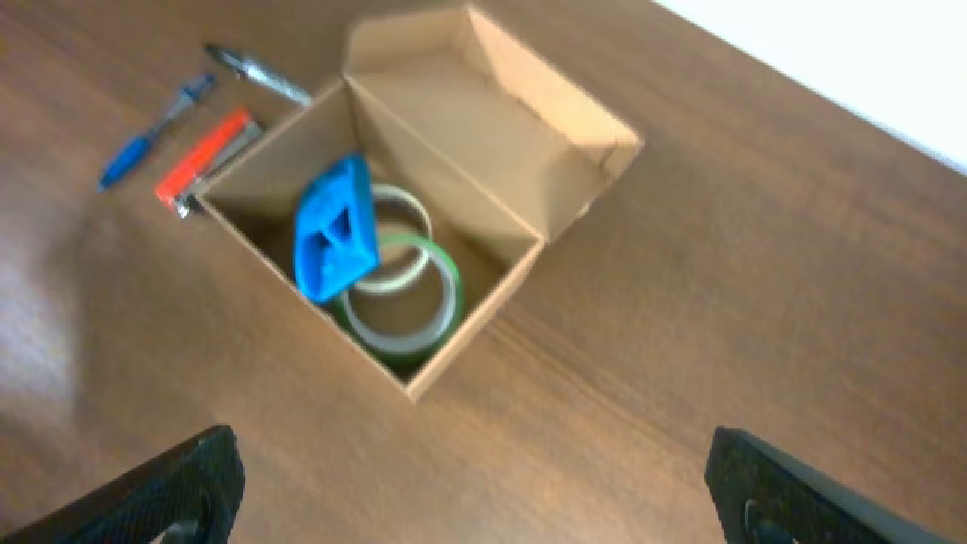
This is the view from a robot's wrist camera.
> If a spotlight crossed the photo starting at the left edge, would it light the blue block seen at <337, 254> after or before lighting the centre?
before
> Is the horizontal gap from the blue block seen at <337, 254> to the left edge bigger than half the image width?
no
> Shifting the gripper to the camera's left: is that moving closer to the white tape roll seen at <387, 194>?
yes
